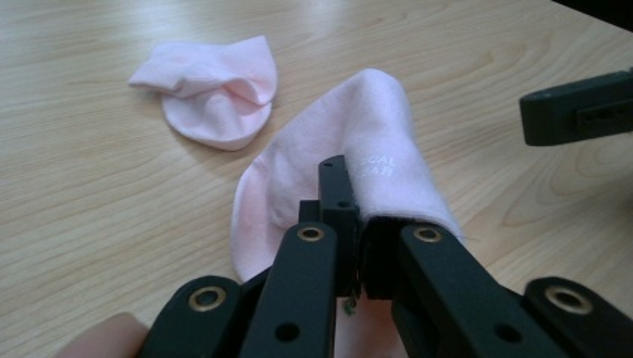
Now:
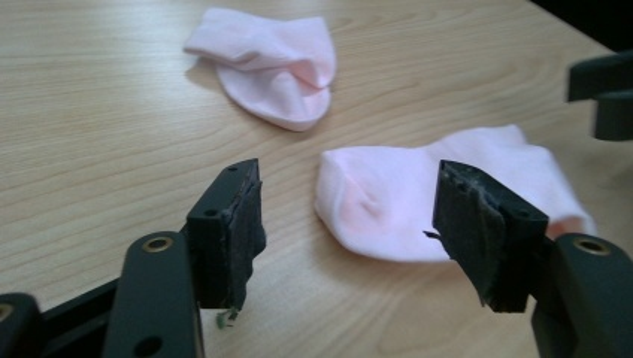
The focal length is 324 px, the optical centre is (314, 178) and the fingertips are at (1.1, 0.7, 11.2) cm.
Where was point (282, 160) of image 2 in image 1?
[213, 180]
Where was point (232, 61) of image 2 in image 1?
[171, 90]
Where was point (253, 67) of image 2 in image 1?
[187, 94]
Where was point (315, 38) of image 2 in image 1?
[257, 56]
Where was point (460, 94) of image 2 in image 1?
[421, 93]
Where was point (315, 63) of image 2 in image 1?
[252, 81]
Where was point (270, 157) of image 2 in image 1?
[202, 179]
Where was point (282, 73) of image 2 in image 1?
[215, 96]
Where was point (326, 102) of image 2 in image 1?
[264, 118]
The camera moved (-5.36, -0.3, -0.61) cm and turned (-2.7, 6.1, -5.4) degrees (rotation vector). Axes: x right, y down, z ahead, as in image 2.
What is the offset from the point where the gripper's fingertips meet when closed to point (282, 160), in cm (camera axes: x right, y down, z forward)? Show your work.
In image 1: (213, 180)
Lens distortion: small
Without the rotation = (213, 180) rotated by (2.7, -6.1, 5.4) degrees = (175, 153)
Shift in x = 175 - 282 = -107 px
Pixels from centre = 175 - 314 = -139 px
Depth = (focal length · move right - pixels from centre · move ahead) / shift = (324 · (-5.36) - (-139) · (-0.61)) / (-107) = (-1736.64 - 84.79) / (-107) = -1821.43 / (-107) = 17.0 cm
Right of the camera = (x - centre x) · depth / focal length = (282 - 314) · 17.0 / 324 = -1.7 cm
Down from the camera = (y - centre y) · depth / focal length = (160 - 178) · 17.0 / 324 = -0.9 cm
Offset = (right, down, depth) - fingertips = (-1.7, -0.9, 17.0) - (1.1, 0.7, 11.2) = (-2.8, -1.6, 5.8) cm
Between the fingers? no
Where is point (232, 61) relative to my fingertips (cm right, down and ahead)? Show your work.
In image 1: (171, 90)
Lens distortion: small
Without the rotation = (171, 90) rotated by (2.7, -6.1, 5.4) degrees = (136, 52)
Shift in x = 136 - 232 = -96 px
Pixels from centre = 136 - 314 = -178 px
Depth = (focal length · move right - pixels from centre · move ahead) / shift = (324 · (-5.36) - (-178) · (-0.61)) / (-96) = (-1736.64 - 108.58) / (-96) = -1845.22 / (-96) = 19.2 cm
Right of the camera = (x - centre x) · depth / focal length = (232 - 314) · 19.2 / 324 = -4.9 cm
Down from the camera = (y - centre y) · depth / focal length = (61 - 178) · 19.2 / 324 = -6.9 cm
Offset = (right, down, depth) - fingertips = (-4.9, -6.9, 19.2) - (1.1, 0.7, 11.2) = (-6.0, -7.6, 8.0) cm
Between the fingers? no
